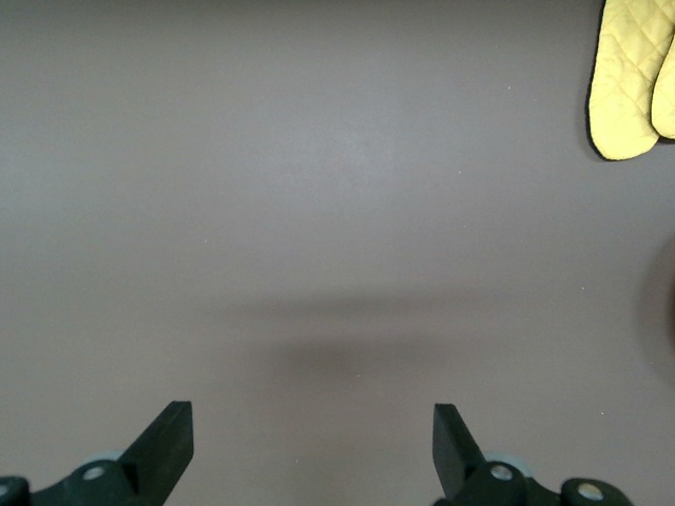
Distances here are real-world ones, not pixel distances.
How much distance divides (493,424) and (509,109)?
1.488 ft

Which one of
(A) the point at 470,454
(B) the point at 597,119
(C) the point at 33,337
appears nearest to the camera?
(A) the point at 470,454

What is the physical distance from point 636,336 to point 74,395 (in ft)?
2.76

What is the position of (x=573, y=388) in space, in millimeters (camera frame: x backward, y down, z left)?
(-595, 192, -341)

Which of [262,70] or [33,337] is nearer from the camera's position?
[262,70]

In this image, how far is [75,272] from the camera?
0.60 metres

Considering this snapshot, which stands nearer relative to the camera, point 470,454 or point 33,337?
point 470,454

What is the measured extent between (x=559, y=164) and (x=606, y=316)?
0.749 feet

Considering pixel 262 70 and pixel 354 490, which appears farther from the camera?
pixel 354 490

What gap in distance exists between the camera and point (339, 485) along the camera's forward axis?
0.62 m

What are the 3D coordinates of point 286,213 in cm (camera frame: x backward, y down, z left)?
(-57.9, -6.2, 7.7)

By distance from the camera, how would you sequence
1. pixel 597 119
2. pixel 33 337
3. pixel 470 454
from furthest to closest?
pixel 33 337
pixel 597 119
pixel 470 454

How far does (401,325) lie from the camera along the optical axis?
1.940ft

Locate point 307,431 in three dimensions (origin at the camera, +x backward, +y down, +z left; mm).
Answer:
(-614, 263, 50)

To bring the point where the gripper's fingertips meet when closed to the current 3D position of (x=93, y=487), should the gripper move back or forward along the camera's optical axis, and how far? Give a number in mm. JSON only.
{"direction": "back", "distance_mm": 66}

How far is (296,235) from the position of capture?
58.1cm

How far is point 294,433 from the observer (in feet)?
2.02

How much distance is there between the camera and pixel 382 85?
55.5cm

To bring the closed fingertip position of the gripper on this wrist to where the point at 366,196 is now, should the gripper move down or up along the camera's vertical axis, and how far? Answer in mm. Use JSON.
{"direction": "up", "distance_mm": 148}

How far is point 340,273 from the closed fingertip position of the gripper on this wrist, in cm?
42.3

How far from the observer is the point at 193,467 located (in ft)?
2.06

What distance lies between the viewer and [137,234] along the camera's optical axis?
1.933ft

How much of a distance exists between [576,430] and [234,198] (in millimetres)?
606

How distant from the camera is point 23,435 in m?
0.63

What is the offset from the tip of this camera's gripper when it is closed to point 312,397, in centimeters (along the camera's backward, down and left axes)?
(-44.3, 14.7, 3.1)

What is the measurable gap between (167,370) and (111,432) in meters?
0.14

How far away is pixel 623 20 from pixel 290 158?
1.537 ft
